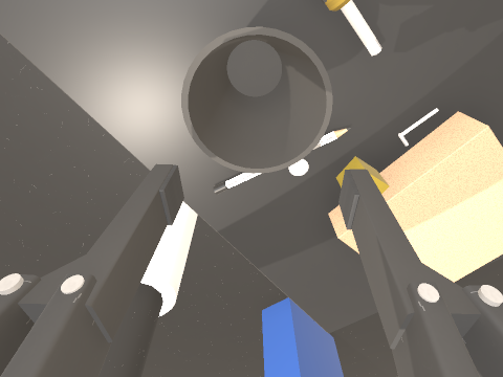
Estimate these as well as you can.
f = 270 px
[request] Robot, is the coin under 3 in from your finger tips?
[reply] No
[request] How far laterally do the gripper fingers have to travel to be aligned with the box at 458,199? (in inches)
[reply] right 7.1
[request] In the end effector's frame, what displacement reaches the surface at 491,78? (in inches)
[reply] right 7.9, up 0.2 and forward 5.9
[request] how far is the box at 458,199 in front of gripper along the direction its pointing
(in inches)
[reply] 4.1
